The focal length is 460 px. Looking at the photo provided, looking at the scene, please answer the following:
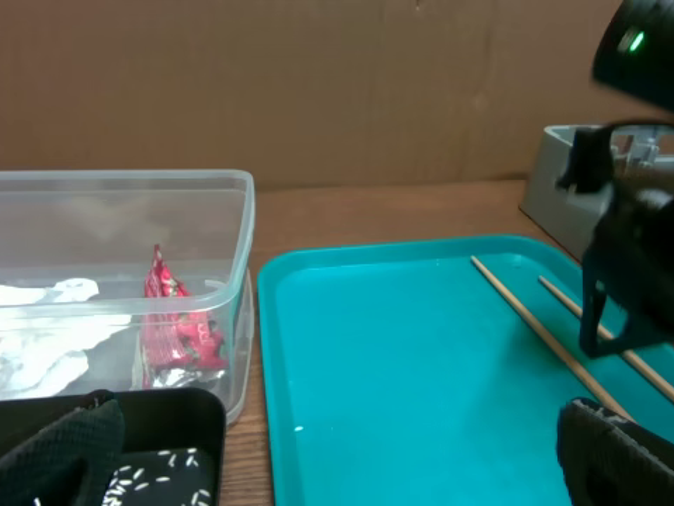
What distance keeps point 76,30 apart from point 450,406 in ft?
1.71

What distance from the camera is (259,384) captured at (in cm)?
31.6

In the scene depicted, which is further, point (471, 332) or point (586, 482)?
point (471, 332)

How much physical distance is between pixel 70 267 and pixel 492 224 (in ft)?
1.45

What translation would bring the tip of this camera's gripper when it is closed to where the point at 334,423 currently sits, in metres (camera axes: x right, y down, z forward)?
(-0.001, 0.075, 0.195)

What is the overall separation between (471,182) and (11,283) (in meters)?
0.55

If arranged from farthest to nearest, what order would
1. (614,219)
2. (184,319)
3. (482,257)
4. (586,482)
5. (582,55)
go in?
(582,55) > (482,257) > (614,219) > (184,319) > (586,482)

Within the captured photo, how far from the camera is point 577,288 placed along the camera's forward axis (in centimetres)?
41.5

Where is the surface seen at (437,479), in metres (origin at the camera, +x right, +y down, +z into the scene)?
(0.058, 0.130, 0.258)

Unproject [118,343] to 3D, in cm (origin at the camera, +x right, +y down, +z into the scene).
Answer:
(-11.3, 4.7, 23.7)

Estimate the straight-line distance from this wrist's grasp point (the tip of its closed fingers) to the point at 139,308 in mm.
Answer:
160

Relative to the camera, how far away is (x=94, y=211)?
37.4 centimetres

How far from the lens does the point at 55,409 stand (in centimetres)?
24.6

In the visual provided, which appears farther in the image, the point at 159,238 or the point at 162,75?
the point at 162,75

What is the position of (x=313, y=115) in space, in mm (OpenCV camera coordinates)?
(-28, -170, 567)

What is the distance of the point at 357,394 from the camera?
311 mm

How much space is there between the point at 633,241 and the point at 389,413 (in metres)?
0.18

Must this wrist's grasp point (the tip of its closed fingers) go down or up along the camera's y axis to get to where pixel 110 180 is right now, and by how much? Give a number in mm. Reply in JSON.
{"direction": "up", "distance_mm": 91}

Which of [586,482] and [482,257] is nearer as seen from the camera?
[586,482]

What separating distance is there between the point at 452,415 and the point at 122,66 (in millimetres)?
491

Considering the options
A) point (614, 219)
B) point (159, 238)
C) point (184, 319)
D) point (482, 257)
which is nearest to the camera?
point (184, 319)

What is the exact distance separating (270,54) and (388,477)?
456mm

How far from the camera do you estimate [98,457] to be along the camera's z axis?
0.09 m

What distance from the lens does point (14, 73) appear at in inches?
19.53

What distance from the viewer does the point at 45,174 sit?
14.15 inches

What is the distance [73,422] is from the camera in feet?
0.26

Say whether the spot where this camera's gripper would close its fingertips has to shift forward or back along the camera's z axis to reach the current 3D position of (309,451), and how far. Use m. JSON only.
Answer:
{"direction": "forward", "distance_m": 0.177}
